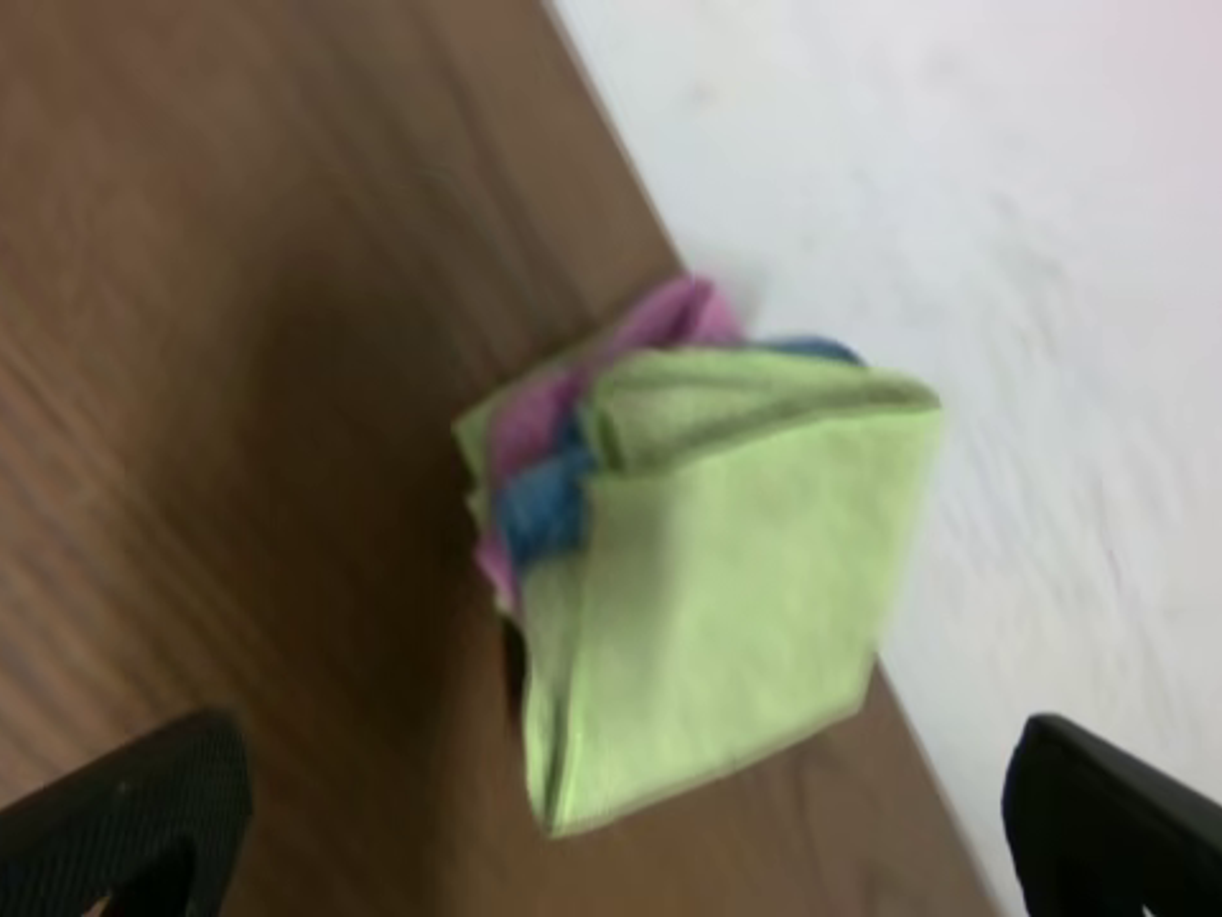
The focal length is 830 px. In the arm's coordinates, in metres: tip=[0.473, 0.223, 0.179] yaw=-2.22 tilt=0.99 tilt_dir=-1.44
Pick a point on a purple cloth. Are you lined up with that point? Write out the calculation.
Purple cloth: at (683, 317)
Going straight down, the gripper lands at: (96, 663)
Gap right in the image ≈ 0.190 m
Gap up in the image ≈ 0.137 m
Image right, in the arm's axes = (cos(yaw), sin(yaw)) = (cos(-2.22), sin(-2.22)) = (-0.605, -0.797)
Image up, in the arm's axes = (-sin(yaw), cos(yaw)) = (0.797, -0.605)
Move = gap right × image right + gap up × image up = 0.190 × (-0.605, -0.797) + 0.137 × (0.797, -0.605) = (-0.006, -0.234) m
Target = tip + move = (0.473, 0.223) + (-0.006, -0.234) = (0.467, -0.011) m
Distance to move = √((-0.006)² + (-0.234)²) = 0.234 m
Lined up (within 0.02 m)? 0.234 ≥ 0.02, so no
